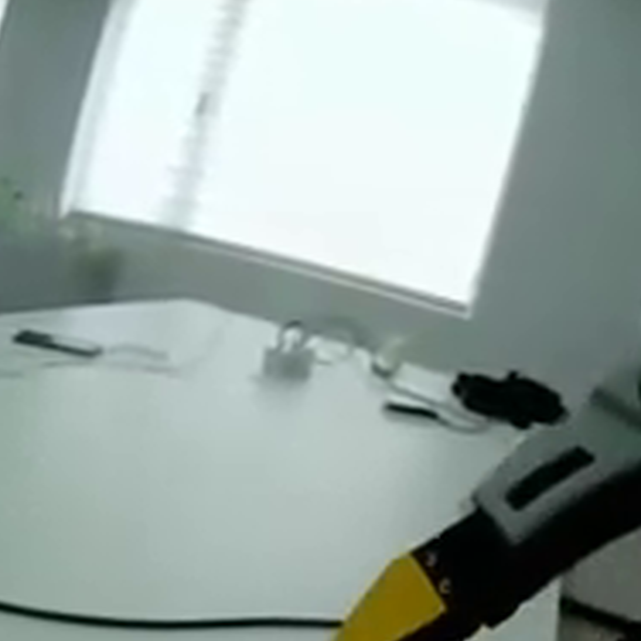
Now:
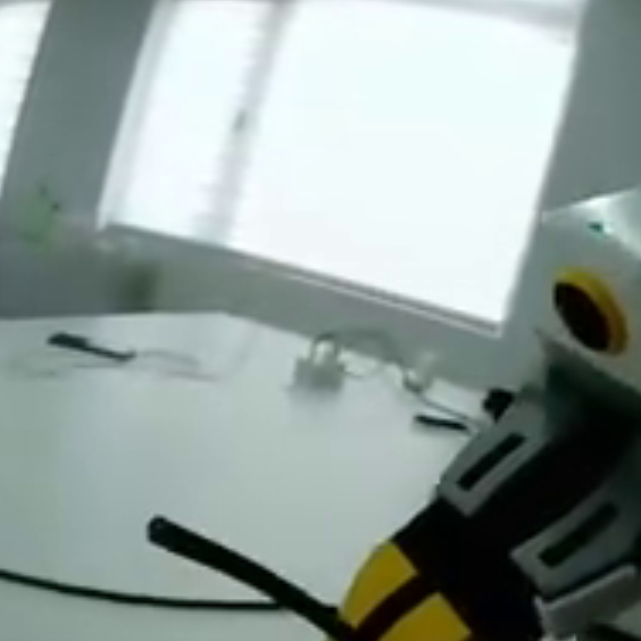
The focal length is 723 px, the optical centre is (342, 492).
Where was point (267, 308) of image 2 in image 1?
[232, 293]
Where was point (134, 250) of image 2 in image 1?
[97, 237]
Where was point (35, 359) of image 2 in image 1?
[2, 359]
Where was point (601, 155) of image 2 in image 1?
[566, 136]
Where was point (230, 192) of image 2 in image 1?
[193, 176]
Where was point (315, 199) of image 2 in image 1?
[279, 182]
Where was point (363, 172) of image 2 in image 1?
[327, 154]
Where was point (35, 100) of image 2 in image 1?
out of view
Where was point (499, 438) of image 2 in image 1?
moved
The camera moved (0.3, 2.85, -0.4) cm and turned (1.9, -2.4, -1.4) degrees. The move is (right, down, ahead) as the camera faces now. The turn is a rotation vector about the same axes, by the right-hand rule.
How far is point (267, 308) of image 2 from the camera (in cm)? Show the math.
Match in image 1: (232, 293)
Lens distortion: too large to triangulate
Depth ≈ 274.1 cm
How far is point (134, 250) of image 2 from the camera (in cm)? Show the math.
Match in image 1: (97, 237)
Lens distortion: too large to triangulate
Depth ≈ 293.6 cm
